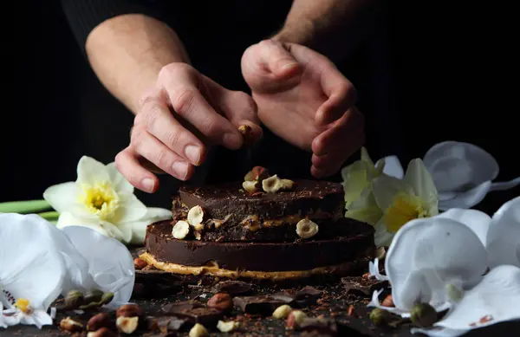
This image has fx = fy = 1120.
how long the chocolate cake @ (260,231) in real life
a: 14.9 in
b: 6.5 in
c: 9.8 in
b: 6.5 in

Report the depth value at the chocolate cake @ (260,231).
a: 32.0 in
b: 16.5 in
c: 8.5 in
a: 32.0 in

